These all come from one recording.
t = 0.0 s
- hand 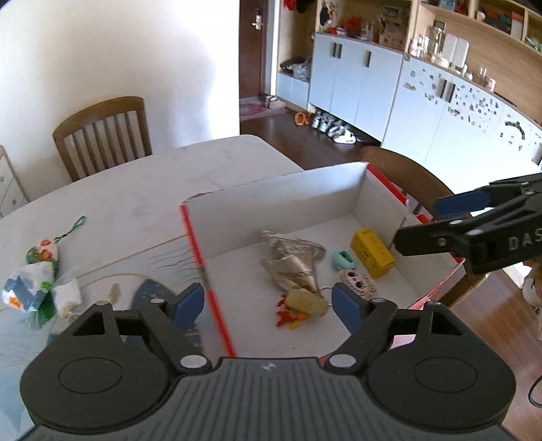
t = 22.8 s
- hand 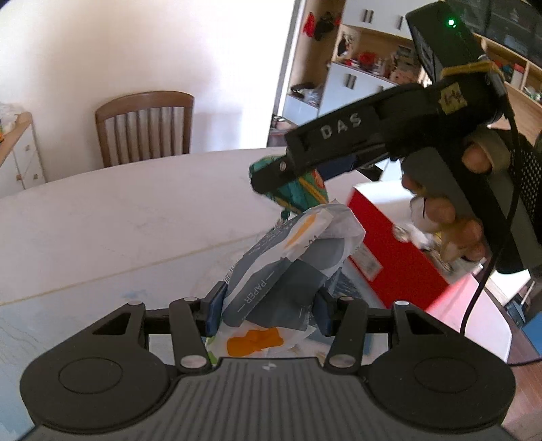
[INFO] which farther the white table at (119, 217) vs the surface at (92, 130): the surface at (92, 130)
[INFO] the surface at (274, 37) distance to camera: 105.0 cm
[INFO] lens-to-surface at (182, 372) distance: 5.5 cm
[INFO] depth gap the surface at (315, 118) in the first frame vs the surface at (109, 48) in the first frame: 166.1 cm
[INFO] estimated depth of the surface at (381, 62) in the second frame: 202.1 cm
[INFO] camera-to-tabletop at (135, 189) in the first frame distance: 46.7 cm
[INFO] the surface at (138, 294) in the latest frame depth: 29.0 cm
